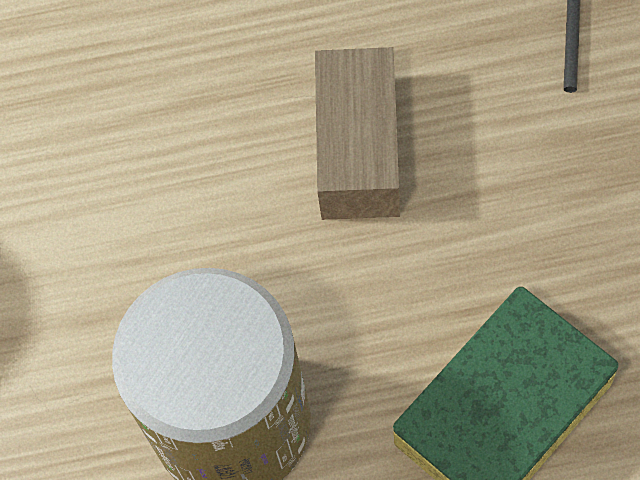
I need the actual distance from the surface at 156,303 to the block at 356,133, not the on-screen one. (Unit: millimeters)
156 mm

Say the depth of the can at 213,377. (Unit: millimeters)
626 mm

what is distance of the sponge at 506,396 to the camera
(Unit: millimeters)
698 mm

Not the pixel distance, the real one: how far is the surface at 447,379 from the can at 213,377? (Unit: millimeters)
126 mm

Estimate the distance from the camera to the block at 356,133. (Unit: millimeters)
747 mm

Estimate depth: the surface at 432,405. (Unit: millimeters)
699 mm

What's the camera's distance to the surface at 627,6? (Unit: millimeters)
803 mm

